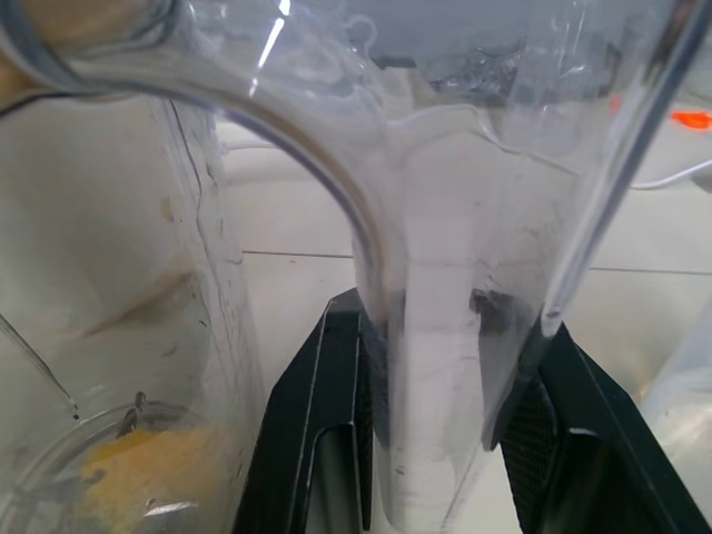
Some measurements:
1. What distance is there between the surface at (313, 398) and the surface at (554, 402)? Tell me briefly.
The distance separating the surface at (313, 398) and the surface at (554, 402) is roughly 0.034 metres.
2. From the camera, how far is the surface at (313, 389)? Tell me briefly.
The surface at (313, 389) lies at roughly 0.063 metres from the camera.
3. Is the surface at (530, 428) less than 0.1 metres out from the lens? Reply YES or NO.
YES
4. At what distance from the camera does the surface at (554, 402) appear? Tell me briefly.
The estimated depth of the surface at (554, 402) from the camera is 0.062 metres.
